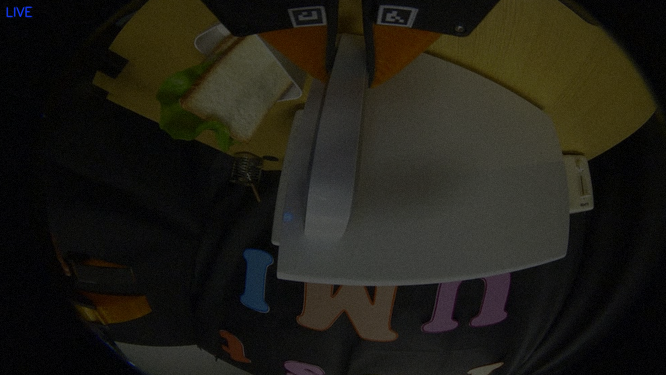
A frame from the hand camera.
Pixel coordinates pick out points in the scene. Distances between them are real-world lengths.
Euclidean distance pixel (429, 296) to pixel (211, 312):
945 mm
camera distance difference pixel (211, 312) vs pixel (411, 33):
671 mm
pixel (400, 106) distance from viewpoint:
133 mm
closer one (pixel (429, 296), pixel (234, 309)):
Pixel (429, 296)
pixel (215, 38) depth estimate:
157 mm
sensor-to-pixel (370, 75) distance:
112 mm
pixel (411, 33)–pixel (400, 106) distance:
68 mm
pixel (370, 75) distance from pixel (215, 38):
197 mm
